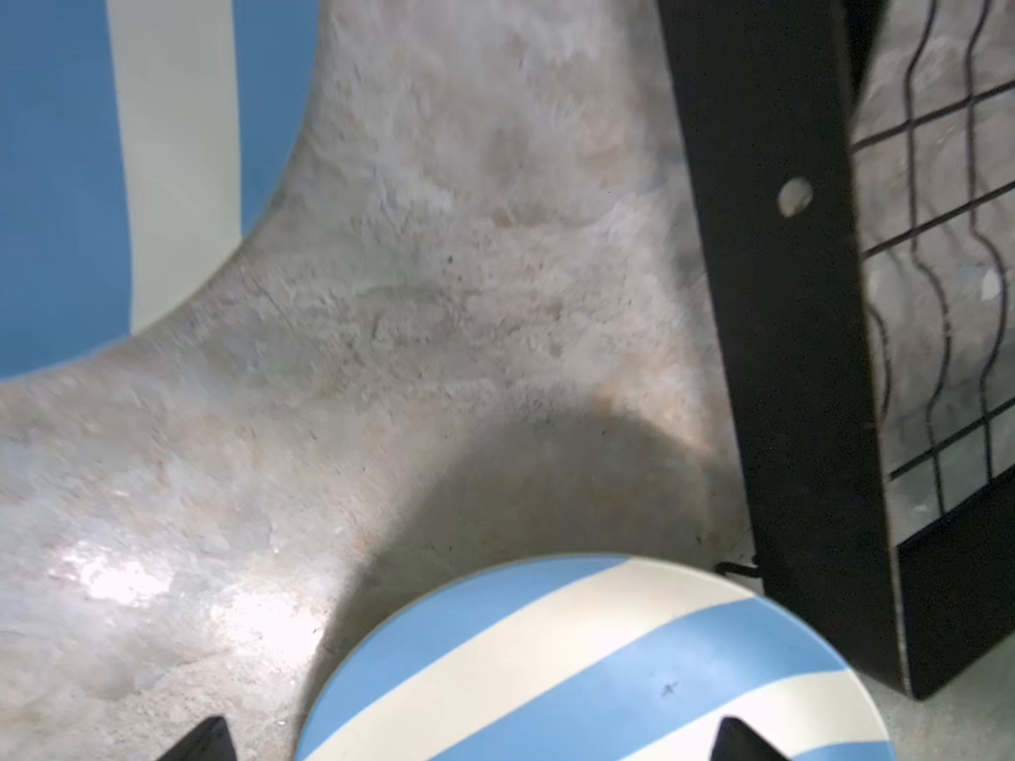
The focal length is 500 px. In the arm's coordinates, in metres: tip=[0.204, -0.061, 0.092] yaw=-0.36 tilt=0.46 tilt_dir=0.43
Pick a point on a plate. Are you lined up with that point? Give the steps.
Plate: pixel (513, 725)
Spot straight below the gripper: (411, 604)
Gap right in the picture ≈ 0.033 m
Gap up in the picture ≈ -0.045 m
Picture right, in the arm's axes = (cos(yaw), sin(yaw)) = (cos(-0.36), sin(-0.36)) = (0.936, -0.352)
Picture up, in the arm's axes = (-sin(yaw), cos(yaw)) = (0.352, 0.936)
Move = gap right * picture right + gap up * picture up = 0.033 * (0.936, -0.352) + (-0.045) * (0.352, 0.936) = (0.015, -0.054) m
New position = tip + move = (0.204, -0.061) + (0.015, -0.054) = (0.219, -0.115) m
Distance to move = sqrt(0.015^2 + (-0.054)^2) = 0.056 m
Lined up (within 0.02 m)? 0.056 >= 0.02, so no
